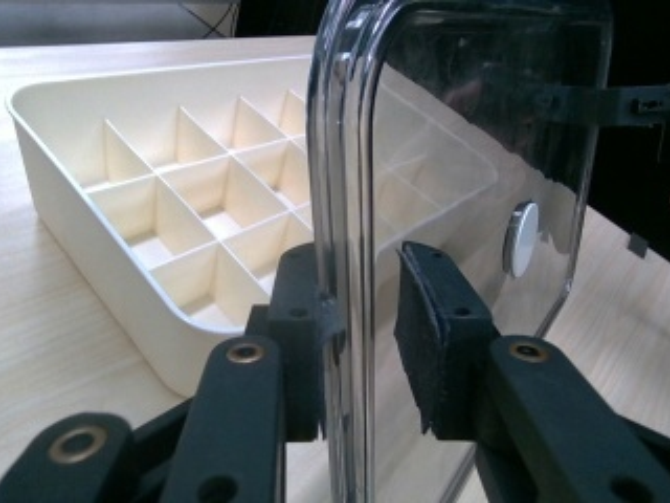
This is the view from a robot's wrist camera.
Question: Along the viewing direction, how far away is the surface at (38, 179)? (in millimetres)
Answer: Roughly 244 millimetres from the viewpoint.

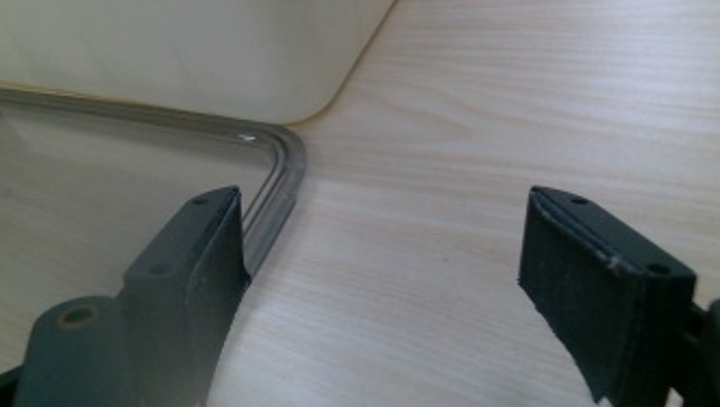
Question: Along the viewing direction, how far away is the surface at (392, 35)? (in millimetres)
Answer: Roughly 258 millimetres from the viewpoint.

